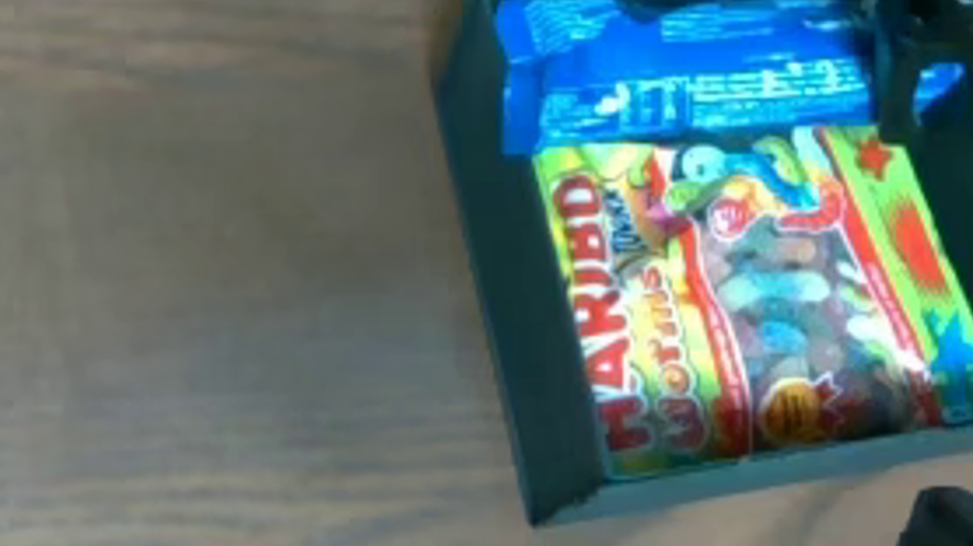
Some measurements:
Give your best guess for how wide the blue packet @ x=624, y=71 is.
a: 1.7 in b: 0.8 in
a
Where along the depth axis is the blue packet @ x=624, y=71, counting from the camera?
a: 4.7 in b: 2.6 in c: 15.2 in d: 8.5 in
c
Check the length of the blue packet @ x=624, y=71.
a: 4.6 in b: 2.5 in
a
